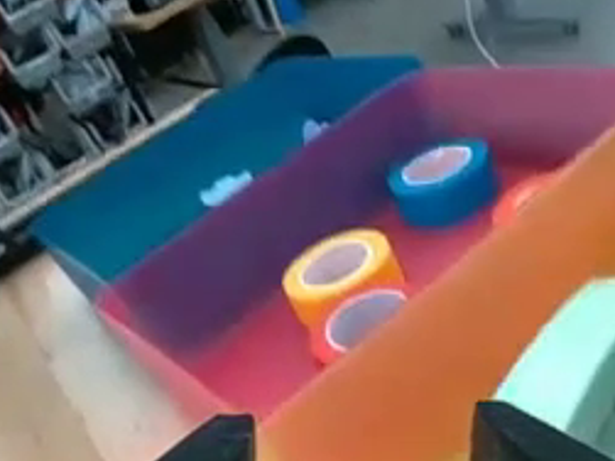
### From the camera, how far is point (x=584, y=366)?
25.5 centimetres

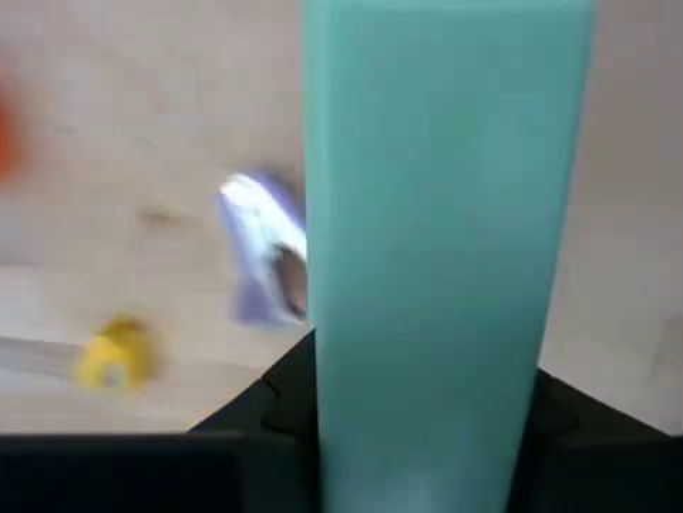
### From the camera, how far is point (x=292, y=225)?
16.7 centimetres

